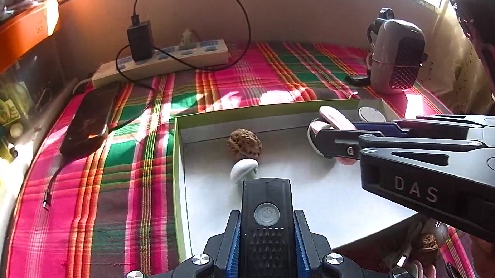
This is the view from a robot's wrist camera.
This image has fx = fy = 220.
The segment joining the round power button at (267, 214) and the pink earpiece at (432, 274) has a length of 5.9 inches.
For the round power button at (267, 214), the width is 0.5 inches.
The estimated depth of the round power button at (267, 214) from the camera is 4.3 inches.
